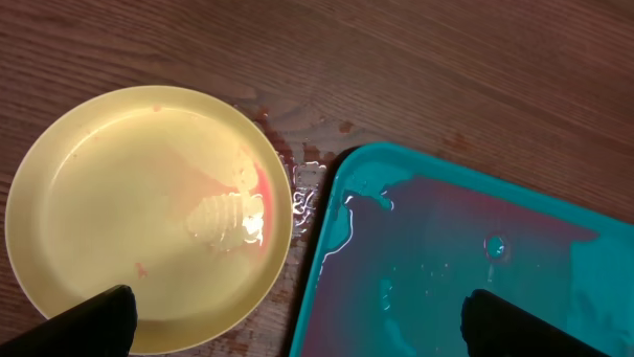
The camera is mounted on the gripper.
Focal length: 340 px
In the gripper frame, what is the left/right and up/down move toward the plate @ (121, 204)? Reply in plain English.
Move 0.132 meters to the left and 0.052 meters down.
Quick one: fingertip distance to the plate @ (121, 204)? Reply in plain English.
The plate is 0.205 meters away.
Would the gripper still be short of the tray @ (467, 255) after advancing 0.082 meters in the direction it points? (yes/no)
yes
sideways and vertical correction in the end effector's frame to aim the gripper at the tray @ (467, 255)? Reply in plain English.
The alignment correction needed for the tray @ (467, 255) in the end effector's frame is 0.161 meters to the right and 0.135 meters down.
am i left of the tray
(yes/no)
yes
